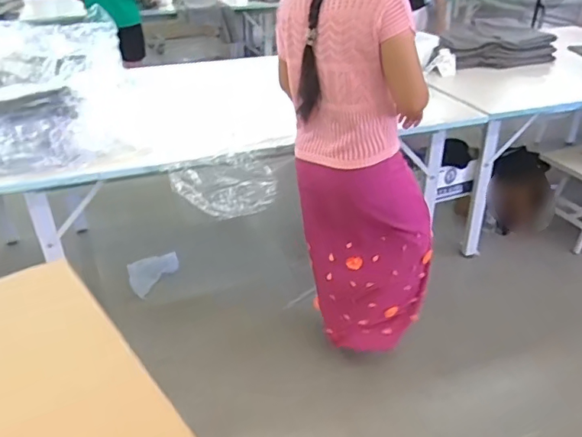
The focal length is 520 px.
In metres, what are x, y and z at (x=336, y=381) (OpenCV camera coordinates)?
(0.162, 0.582, 1.862)

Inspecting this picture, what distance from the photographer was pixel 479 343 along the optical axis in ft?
5.398

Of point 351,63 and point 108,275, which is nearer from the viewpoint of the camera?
point 351,63

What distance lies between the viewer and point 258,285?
6.806ft

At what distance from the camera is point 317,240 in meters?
1.665

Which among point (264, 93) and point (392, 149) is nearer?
point (392, 149)

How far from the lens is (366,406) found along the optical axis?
1.788m

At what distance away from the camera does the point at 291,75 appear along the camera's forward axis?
1.409 meters

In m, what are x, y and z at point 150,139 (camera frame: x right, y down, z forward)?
(-0.452, -0.254, 1.675)

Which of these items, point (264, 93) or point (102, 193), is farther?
point (102, 193)

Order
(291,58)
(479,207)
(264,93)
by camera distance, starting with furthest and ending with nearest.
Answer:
(479,207)
(264,93)
(291,58)

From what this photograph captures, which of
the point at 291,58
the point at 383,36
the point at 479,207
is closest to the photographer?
the point at 383,36

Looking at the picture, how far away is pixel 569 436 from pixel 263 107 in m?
1.346

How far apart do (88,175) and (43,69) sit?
0.455 meters

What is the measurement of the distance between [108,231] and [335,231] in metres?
1.172

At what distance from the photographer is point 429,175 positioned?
79.11 inches

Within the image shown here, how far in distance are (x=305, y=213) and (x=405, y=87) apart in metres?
0.517

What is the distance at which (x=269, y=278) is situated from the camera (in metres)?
2.054

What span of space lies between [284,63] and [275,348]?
1095 millimetres

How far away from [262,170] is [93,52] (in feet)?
3.125

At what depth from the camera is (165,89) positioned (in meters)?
2.116

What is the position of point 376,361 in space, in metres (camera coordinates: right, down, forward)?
(0.298, 0.497, 1.811)

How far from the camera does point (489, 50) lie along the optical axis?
2.269m
